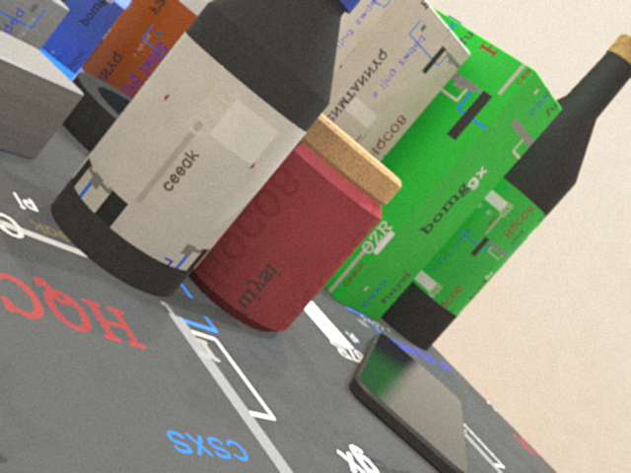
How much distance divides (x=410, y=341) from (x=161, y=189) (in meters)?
0.39

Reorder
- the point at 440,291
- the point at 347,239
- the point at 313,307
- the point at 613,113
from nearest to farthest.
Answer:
the point at 347,239, the point at 313,307, the point at 440,291, the point at 613,113

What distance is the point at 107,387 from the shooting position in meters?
0.23

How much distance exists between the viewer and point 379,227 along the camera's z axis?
22.51 inches

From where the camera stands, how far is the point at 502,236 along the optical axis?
63.1 cm

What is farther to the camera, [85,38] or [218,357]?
[85,38]

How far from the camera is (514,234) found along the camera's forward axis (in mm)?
634

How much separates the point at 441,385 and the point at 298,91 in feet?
0.99

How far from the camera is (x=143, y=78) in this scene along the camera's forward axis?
52.8 centimetres

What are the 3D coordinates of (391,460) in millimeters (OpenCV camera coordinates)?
(35, 103, 360)

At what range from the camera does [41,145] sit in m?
0.35

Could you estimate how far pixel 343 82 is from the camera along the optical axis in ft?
1.68

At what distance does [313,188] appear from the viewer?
35.3cm

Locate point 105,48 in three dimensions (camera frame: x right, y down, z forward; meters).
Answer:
(-0.142, -0.127, 0.532)

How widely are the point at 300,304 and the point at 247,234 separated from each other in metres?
0.05

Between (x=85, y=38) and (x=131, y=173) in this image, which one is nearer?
(x=131, y=173)

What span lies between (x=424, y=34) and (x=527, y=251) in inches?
137.19
